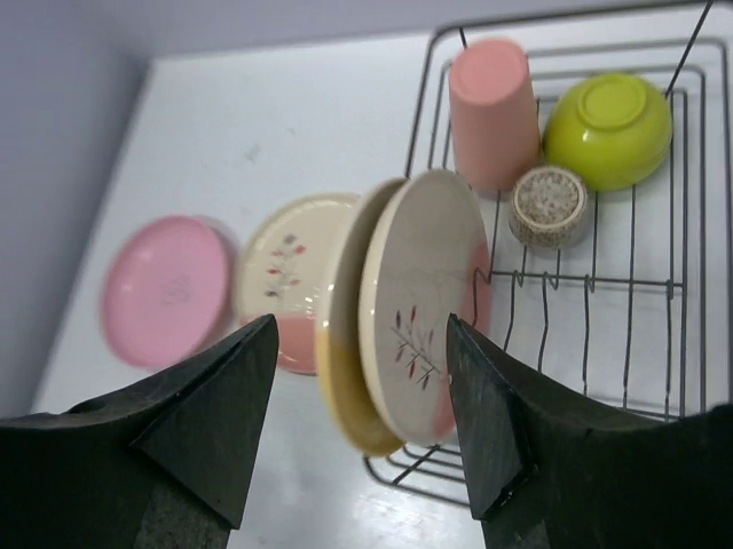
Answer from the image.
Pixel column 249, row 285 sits 21.2 inches from the camera.
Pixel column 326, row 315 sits 10.3 inches from the camera.
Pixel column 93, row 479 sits 2.2 inches from the camera.
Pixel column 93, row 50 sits 27.0 inches from the camera.
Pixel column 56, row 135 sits 25.5 inches from the camera.
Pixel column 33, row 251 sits 24.9 inches from the camera.
